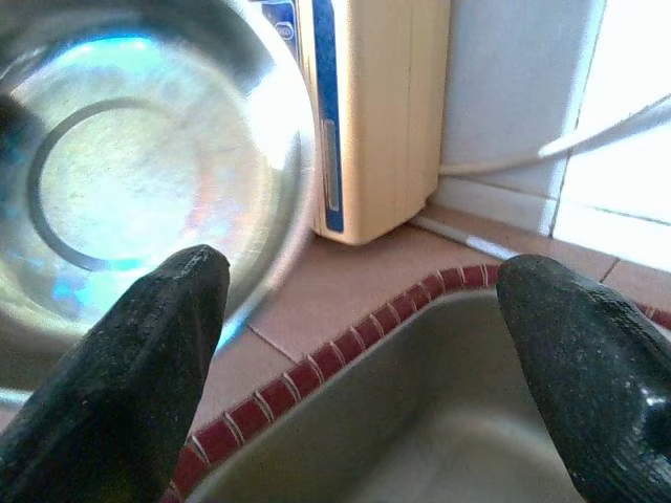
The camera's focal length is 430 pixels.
> In this image, is the spot at (90, 102) over 9cm away from the camera? Format: JSON
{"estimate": true}
> how about the spot at (168, 352), is it farther than 10cm from the camera
Format: JSON
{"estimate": false}
> How much farther away does the spot at (501, 428) sit than the spot at (149, 213), in centimetres? Format: JSON
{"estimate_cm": 19.2}
> Is the spot at (295, 92) farther from the camera than the spot at (470, 427), or is it the other way around? Format: JSON
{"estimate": "spot at (470, 427)"}
> What's the range from the camera to the spot at (136, 131), in centimetres? Format: JSON
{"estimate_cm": 16.3}
> Length of the straight line joining the spot at (501, 428) and the spot at (90, 102), in centimetres? Format: JSON
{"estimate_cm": 37.6}
